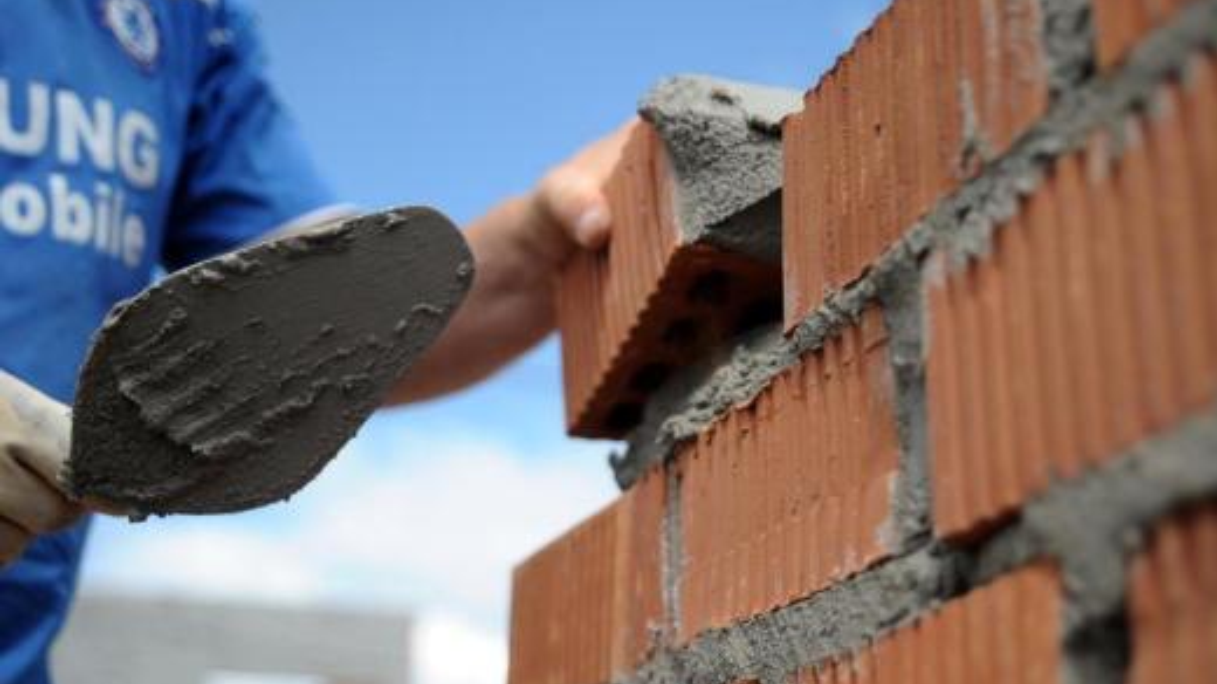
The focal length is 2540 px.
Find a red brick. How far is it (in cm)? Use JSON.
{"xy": [1143, 277], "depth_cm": 86.1}
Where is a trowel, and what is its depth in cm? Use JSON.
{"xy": [258, 361], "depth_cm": 121.3}
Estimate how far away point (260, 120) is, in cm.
177.4
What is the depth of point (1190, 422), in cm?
84.4
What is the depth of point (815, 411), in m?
1.098
